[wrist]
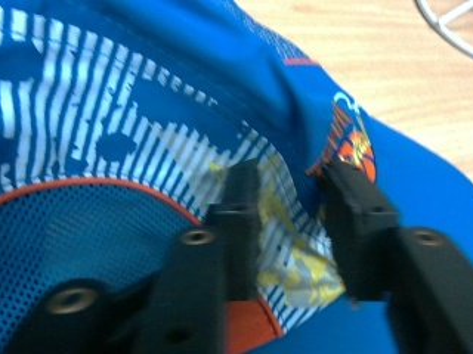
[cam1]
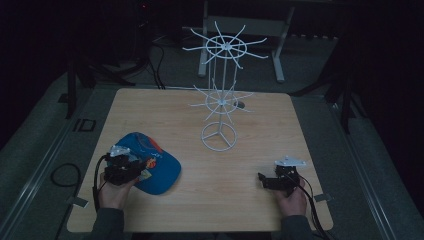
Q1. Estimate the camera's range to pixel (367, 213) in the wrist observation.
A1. 7 cm

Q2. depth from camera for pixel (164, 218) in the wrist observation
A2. 12 cm

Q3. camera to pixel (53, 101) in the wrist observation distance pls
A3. 10 cm

